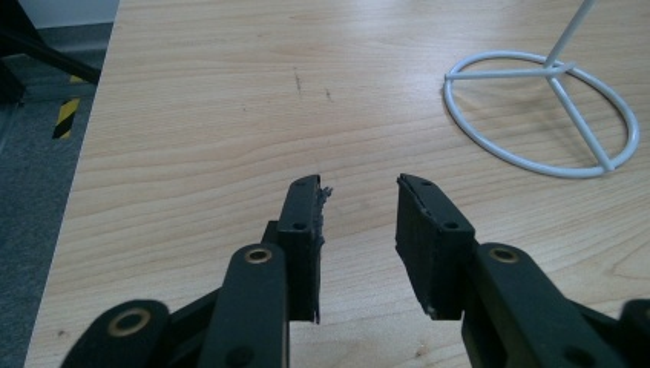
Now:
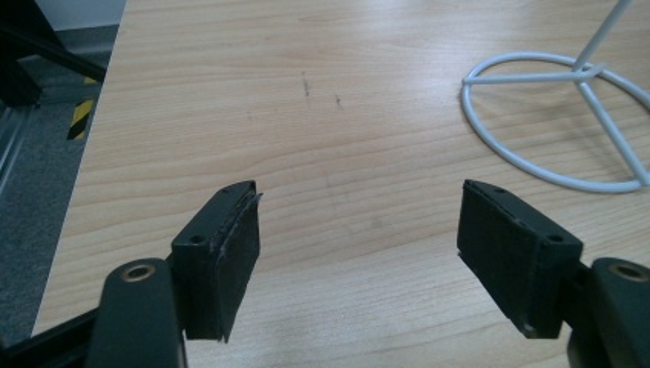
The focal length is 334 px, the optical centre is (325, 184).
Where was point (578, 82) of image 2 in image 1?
[549, 77]
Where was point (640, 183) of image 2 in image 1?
[603, 169]
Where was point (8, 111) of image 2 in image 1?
out of view
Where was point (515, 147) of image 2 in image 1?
[493, 137]
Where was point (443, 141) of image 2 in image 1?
[427, 132]
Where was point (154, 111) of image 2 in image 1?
[151, 102]
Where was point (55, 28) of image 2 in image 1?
[37, 26]
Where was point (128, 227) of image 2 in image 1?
[129, 210]
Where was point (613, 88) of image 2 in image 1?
[582, 84]
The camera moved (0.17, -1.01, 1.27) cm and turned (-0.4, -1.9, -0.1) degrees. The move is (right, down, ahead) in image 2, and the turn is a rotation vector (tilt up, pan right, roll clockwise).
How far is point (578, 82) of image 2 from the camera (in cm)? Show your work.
In image 1: (549, 77)
Lens distortion: small
With the camera's turn undone = (549, 77) rotated by (0.4, 1.9, 0.1) degrees = (566, 72)
Disparity in x = 566 - 578 = -12 px
Pixels from centre = 566 - 325 = 241 px
Depth = (focal length · move right - pixels from centre · move ahead) / disparity = (334 · 0.17 - 241 · 1.27) / (-12) = (56.78 - 306.07) / (-12) = -249.29 / (-12) = 20.8 cm
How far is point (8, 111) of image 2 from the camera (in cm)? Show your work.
In image 1: out of view, so can't triangulate
Depth ≈ 113.0 cm
